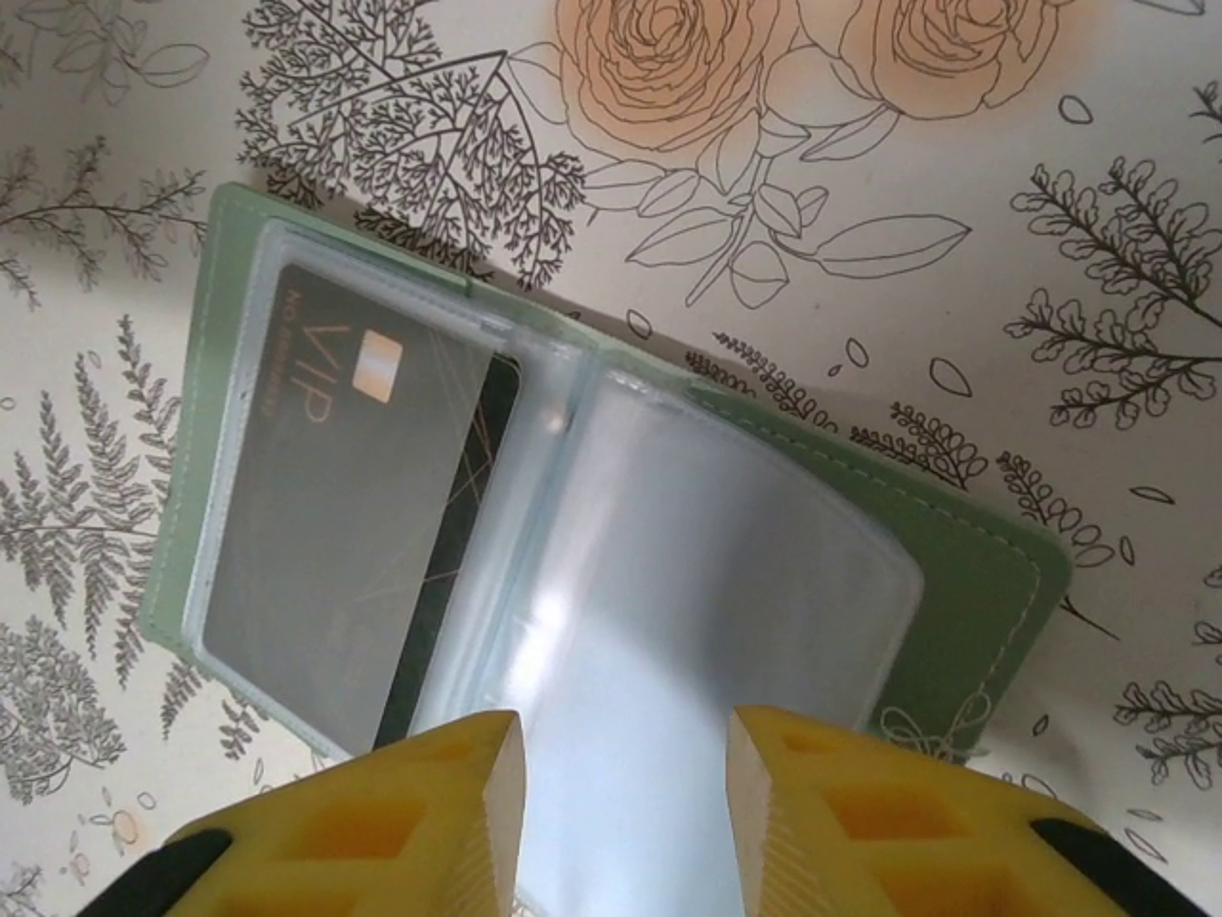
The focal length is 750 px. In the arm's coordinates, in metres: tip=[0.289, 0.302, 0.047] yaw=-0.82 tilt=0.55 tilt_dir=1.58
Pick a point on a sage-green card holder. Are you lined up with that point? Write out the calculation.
Sage-green card holder: at (451, 505)
Spot straight below the gripper: (693, 670)
Gap right in the image ≈ -0.042 m
Gap up in the image ≈ 0.025 m
Image right, in the arm's axes = (cos(yaw), sin(yaw)) = (cos(-0.82), sin(-0.82)) = (0.682, -0.731)
Image up, in the arm's axes = (-sin(yaw), cos(yaw)) = (0.731, 0.682)
Move = gap right × image right + gap up × image up = -0.042 × (0.682, -0.731) + 0.025 × (0.731, 0.682) = (-0.010, 0.048) m
Target = tip + move = (0.289, 0.302) + (-0.010, 0.048) = (0.279, 0.350) m
Length of the move = √((-0.010)² + 0.048²) = 0.049 m
Lined up (within 0.02 m)? 0.049 ≥ 0.02, so no
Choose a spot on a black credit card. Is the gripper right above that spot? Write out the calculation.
Black credit card: at (379, 411)
Spot straight below the gripper: (693, 670)
Gap right in the image ≈ -0.056 m
Gap up in the image ≈ 0.043 m
Image right, in the arm's axes = (cos(yaw), sin(yaw)) = (cos(-0.82), sin(-0.82)) = (0.682, -0.731)
Image up, in the arm's axes = (-sin(yaw), cos(yaw)) = (0.731, 0.682)
Move = gap right × image right + gap up × image up = -0.056 × (0.682, -0.731) + 0.043 × (0.731, 0.682) = (-0.007, 0.070) m
Target = tip + move = (0.289, 0.302) + (-0.007, 0.070) = (0.282, 0.372) m
Length of the move = √((-0.007)² + 0.070²) = 0.070 m
Lined up (within 0.02 m)? 0.070 ≥ 0.02, so no
